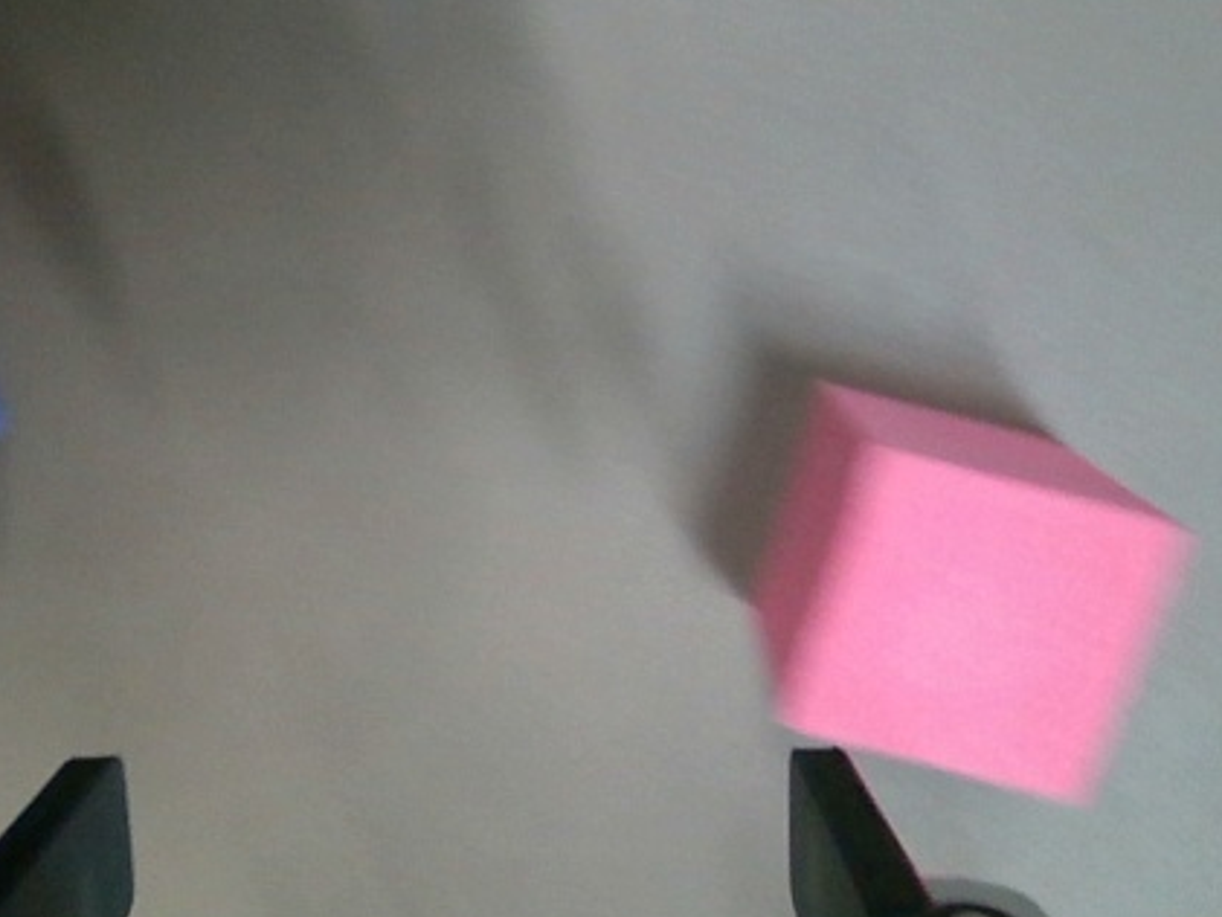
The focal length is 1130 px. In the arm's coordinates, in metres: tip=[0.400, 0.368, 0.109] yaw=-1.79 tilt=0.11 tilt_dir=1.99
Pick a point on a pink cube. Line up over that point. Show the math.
Pink cube: at (965, 590)
Going straight down, the gripper lands at: (526, 517)
Gap right in the image ≈ 0.088 m
Gap up in the image ≈ 0.006 m, ignoring height (the point only appears below the landing spot because of the viewpoint)
Image right, in the arm's axes = (cos(yaw), sin(yaw)) = (cos(-1.79), sin(-1.79)) = (-0.217, -0.976)
Image up, in the arm's axes = (-sin(yaw), cos(yaw)) = (0.976, -0.217)
Move = gap right × image right + gap up × image up = 0.088 × (-0.217, -0.976) + 0.006 × (0.976, -0.217) = (-0.013, -0.087) m
New position = tip + move = (0.400, 0.368) + (-0.013, -0.087) = (0.387, 0.281) m
Length of the move = √((-0.013)² + (-0.087)²) = 0.088 m
Lined up already (within 0.02 m)? 0.088 ≥ 0.02, so no
